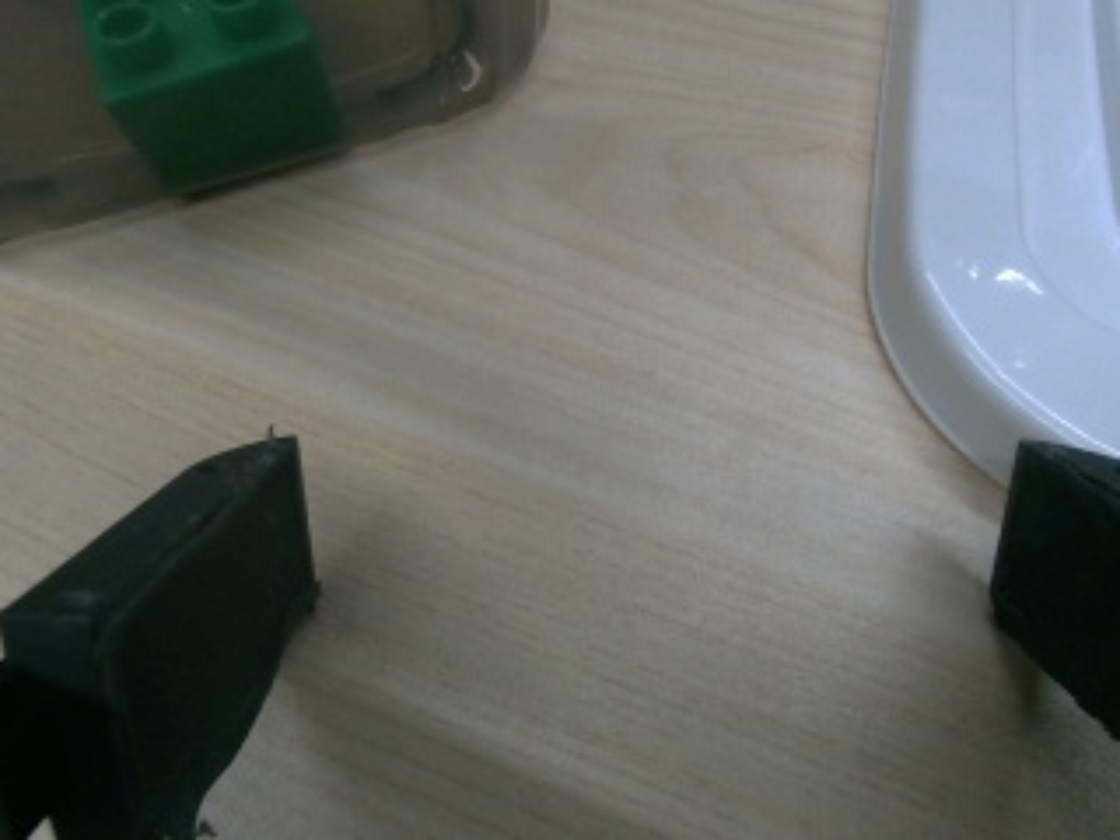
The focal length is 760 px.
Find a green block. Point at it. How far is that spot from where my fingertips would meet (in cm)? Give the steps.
Where the fingertips would meet: pixel (643, 464), depth ≈ 11.2 cm
Green block: pixel (215, 89), depth ≈ 11.5 cm
Forward = object depth − fingertip depth = 11.5 − 11.2 = 0.3 cm
Right of the fingertips ≈ -6.5 cm
Down from the fingertips ≈ -5.7 cm
Straight-line distance = √(forward² + right² + down²) = √(0.3² + (-6.5)² + (-5.7)²) = 8.7 cm
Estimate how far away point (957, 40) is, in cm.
12.9
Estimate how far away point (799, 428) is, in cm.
10.9
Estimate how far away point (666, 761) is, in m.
0.089
